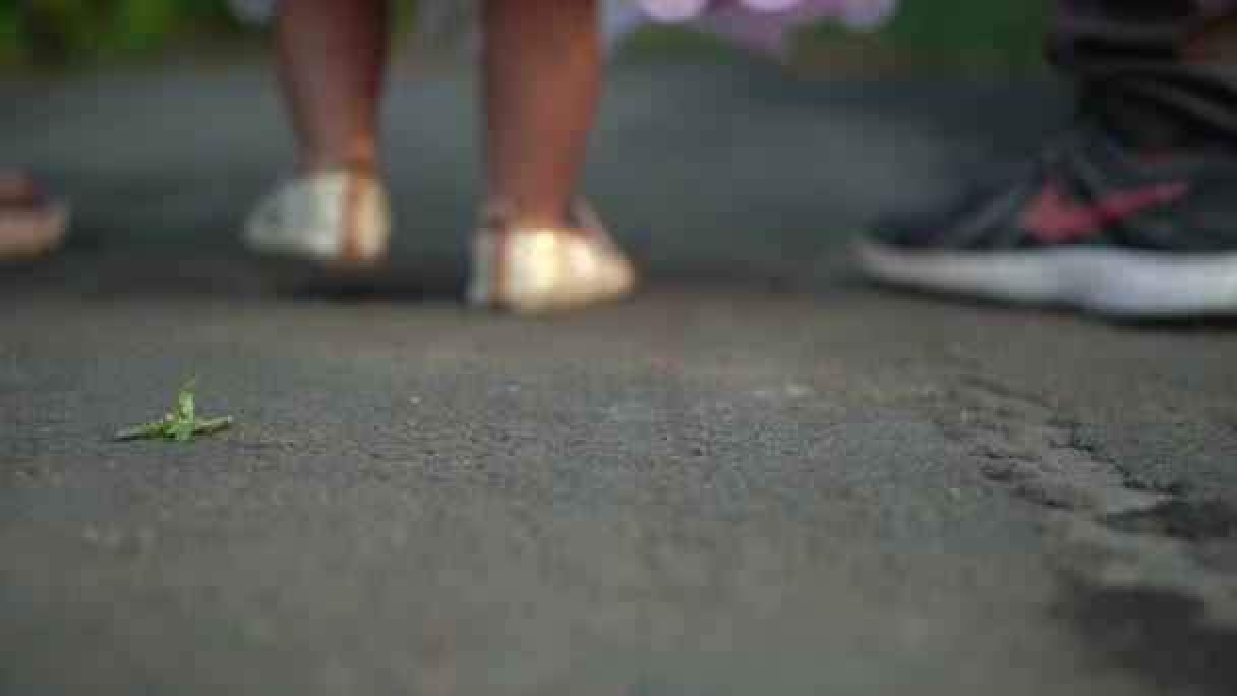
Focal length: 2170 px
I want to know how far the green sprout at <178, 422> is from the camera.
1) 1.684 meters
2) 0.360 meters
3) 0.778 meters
3)
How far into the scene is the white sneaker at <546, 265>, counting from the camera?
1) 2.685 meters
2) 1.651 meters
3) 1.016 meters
3)
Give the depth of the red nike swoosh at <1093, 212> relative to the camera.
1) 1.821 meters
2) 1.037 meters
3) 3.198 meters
2)
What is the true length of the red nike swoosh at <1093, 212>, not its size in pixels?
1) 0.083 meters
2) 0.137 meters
1)
